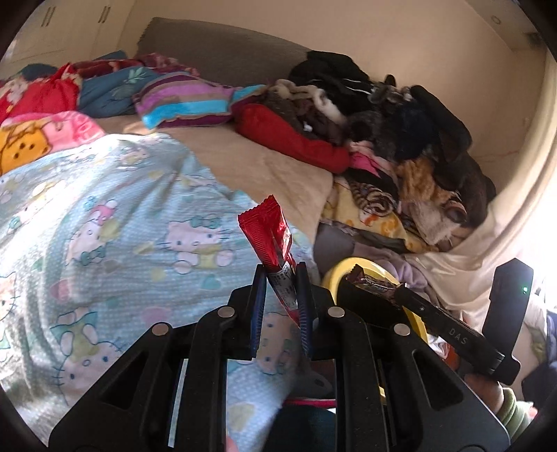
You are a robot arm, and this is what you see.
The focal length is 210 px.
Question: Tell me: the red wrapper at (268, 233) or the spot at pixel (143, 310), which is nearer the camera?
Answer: the red wrapper at (268, 233)

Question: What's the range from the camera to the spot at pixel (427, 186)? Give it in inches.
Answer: 28.9 in

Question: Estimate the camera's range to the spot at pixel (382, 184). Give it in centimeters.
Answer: 86.0 cm

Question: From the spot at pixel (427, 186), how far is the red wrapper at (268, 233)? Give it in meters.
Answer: 0.901 m

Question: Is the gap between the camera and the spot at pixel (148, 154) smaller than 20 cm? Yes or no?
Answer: no

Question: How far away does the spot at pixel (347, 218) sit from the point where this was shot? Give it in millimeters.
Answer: 897 mm

